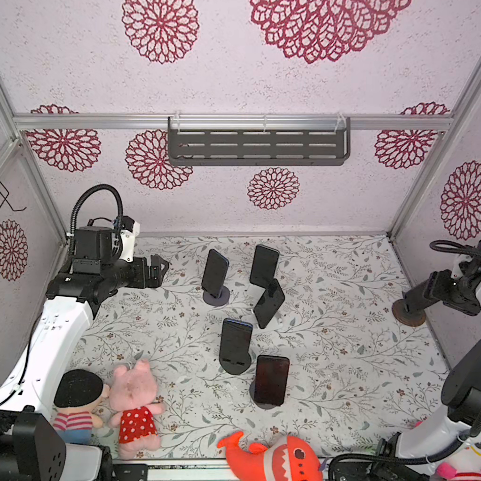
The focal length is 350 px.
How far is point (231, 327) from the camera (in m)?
0.820
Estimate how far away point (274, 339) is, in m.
0.984
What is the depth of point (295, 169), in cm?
109.8
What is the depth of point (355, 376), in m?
0.915
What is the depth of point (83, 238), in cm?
59.8
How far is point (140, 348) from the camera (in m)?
0.967
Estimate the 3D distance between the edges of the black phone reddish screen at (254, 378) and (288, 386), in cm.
7.9
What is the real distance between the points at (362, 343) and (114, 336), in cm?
69.5
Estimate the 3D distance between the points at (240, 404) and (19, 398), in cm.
56.6
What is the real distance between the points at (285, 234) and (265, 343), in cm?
45.2
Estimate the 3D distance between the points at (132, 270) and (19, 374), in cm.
30.6
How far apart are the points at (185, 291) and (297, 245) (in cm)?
43.1
